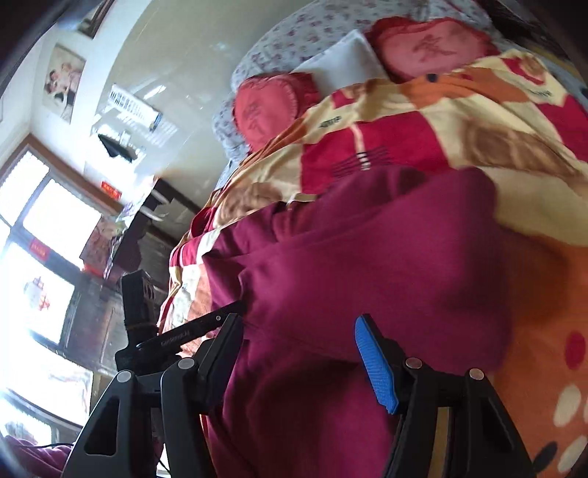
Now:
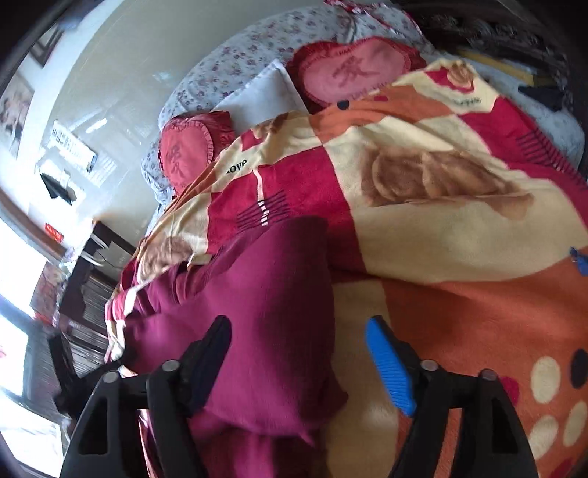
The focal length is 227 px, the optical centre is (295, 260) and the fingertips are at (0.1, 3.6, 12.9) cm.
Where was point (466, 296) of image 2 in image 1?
[563, 254]
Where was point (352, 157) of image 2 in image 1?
[450, 124]
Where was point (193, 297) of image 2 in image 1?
[301, 234]
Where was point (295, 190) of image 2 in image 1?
[397, 146]
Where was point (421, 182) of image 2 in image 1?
[510, 155]
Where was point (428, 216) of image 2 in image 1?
[524, 181]
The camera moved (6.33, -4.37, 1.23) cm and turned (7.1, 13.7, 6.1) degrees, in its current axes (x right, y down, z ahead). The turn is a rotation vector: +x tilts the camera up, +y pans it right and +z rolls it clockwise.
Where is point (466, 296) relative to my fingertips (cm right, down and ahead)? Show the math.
Match in image 1: (563, 254)
Lens distortion: too large to triangulate
Estimated depth ≈ 13.8 cm
Right of the camera ≈ 13.2 cm
Down from the camera ≈ 2.8 cm
Offset = (right, down, depth) - fingertips = (13.2, 2.8, 13.8) - (0.1, 3.6, 12.9) = (13.1, -0.8, 0.9) cm
Between the fingers? no
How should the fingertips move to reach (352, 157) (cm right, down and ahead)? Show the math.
Match in image 1: (450, 124)
Lens distortion: too large to triangulate
Estimated depth ≈ 28.0 cm
Right of the camera ≈ 7.7 cm
Down from the camera ≈ -14.0 cm
Offset = (right, down, depth) - fingertips = (7.7, -14.0, 28.0) - (0.1, 3.6, 12.9) = (7.6, -17.6, 15.1) cm
Between the fingers? no
